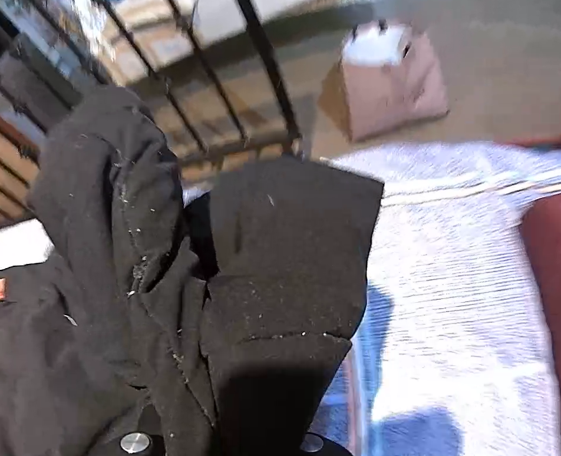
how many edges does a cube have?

a cube has twelve edges.

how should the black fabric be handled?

grip it firmly by a thick fold and lift it slowly so it doesn't slip or snag.

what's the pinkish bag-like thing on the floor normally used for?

something like that is normally used for holding or carrying things.

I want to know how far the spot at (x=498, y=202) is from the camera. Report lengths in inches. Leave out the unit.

10.6

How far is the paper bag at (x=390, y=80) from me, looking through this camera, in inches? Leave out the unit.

31.4

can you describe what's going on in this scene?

a bunched-up piece of dark fabric is in the foreground, above a pale blue and white cloth surface. behind it there are dark metal bars, and a pinkish item sits on the brownish floor. part of something dark red shows at the right edge.

